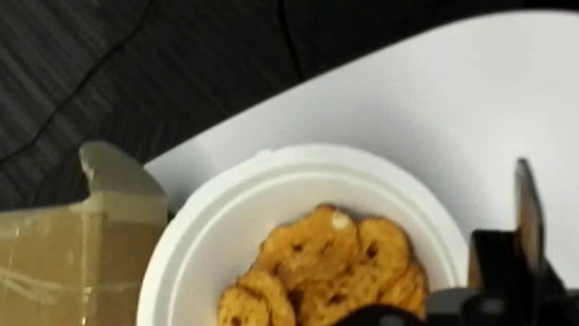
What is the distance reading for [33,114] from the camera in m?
1.465

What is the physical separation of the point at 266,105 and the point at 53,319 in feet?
0.527

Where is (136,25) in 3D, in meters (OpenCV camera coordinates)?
(-0.294, -0.267, 1.430)

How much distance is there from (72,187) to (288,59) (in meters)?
0.487

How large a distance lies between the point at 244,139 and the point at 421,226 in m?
0.133

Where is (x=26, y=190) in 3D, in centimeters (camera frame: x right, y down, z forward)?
(-50.7, 5.6, 143.1)

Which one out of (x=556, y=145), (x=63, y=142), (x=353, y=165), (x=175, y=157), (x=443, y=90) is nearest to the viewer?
(x=353, y=165)

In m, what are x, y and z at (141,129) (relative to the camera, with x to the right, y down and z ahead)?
(-0.276, -0.062, 1.376)

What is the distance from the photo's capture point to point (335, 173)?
321 millimetres

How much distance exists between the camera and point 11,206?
1.431 meters

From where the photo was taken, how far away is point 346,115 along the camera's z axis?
385 millimetres

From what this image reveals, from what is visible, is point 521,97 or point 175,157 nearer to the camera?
point 521,97

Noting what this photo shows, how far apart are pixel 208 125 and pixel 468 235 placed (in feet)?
3.341

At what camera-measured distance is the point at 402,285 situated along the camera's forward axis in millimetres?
316

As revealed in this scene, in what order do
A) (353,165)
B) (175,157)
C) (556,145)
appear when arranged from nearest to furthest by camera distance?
(353,165) < (556,145) < (175,157)

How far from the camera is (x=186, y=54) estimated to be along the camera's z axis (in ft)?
4.518

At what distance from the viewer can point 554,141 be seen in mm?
339

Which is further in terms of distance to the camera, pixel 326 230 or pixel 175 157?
pixel 175 157

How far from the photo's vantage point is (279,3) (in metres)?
1.328

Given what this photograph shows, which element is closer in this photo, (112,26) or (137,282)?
(137,282)

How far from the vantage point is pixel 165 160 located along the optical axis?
0.417 metres

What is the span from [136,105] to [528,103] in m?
1.122

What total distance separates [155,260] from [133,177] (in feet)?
0.144
